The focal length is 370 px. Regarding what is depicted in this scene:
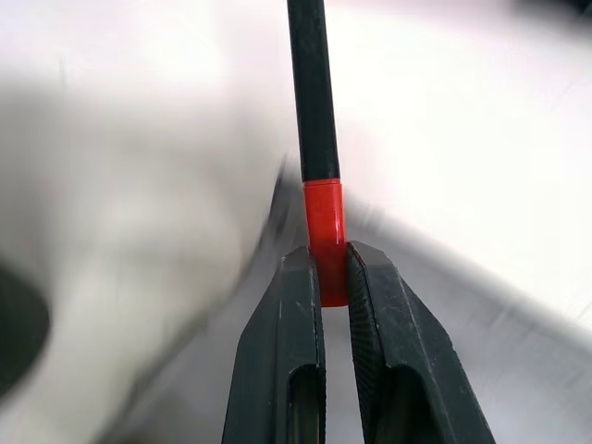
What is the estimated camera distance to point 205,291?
143 millimetres

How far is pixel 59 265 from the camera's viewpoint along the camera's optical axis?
0.145 metres

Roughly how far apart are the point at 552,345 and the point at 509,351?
0.061 ft

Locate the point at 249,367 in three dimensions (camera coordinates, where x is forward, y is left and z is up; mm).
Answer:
(61, 8, -24)

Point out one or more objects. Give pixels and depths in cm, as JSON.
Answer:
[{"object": "black-bodied marker", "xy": [314, 138], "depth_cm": 9.8}]

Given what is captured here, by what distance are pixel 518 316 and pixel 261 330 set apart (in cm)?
12.7

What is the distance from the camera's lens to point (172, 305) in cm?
14.0

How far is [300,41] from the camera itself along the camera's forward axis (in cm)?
9.8

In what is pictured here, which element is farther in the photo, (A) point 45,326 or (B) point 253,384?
(A) point 45,326

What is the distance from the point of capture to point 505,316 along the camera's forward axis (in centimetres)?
14.7

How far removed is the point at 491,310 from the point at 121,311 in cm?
14.6

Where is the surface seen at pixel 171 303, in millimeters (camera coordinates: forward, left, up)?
(140, 48, -31)

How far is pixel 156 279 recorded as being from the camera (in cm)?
14.5

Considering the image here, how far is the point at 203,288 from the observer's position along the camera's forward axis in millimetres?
144

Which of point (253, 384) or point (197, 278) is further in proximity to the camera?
point (197, 278)

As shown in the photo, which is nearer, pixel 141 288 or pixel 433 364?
pixel 433 364

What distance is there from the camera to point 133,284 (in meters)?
0.143

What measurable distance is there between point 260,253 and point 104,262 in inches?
2.47
